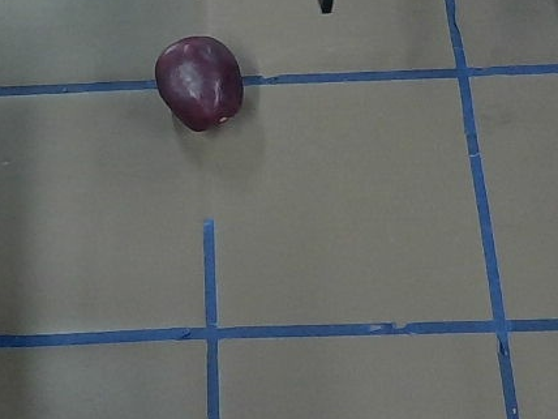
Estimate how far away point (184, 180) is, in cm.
84.3
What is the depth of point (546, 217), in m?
0.813
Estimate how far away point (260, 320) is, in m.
0.790
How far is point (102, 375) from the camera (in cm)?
77.4
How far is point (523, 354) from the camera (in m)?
0.769
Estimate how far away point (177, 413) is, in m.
0.762
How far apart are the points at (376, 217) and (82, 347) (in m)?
0.285
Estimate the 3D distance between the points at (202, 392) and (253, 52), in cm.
32.3
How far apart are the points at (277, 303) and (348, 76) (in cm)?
23.0
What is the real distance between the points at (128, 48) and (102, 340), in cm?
28.2
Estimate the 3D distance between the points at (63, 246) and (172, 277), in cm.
10.5
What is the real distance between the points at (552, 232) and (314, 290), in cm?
21.7
